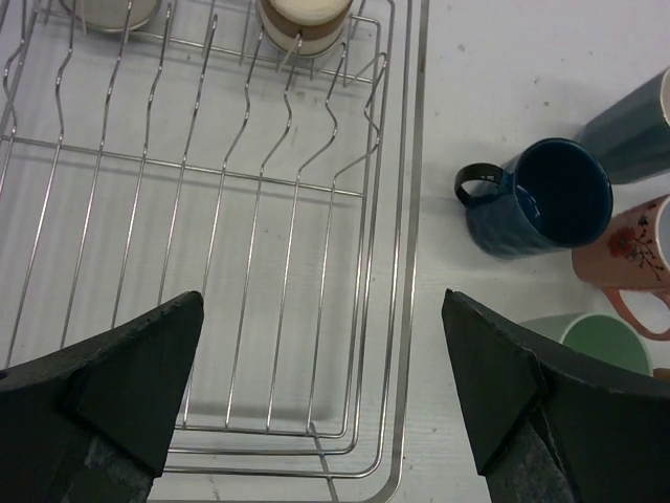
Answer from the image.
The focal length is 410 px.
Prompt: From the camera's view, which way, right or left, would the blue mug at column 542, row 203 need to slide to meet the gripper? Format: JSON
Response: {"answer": "left"}

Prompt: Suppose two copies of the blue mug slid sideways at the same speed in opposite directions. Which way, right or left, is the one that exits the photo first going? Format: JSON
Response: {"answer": "right"}

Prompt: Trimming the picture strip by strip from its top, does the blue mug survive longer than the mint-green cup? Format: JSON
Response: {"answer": "no"}

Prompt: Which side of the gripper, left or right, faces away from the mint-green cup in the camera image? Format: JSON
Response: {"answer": "left"}

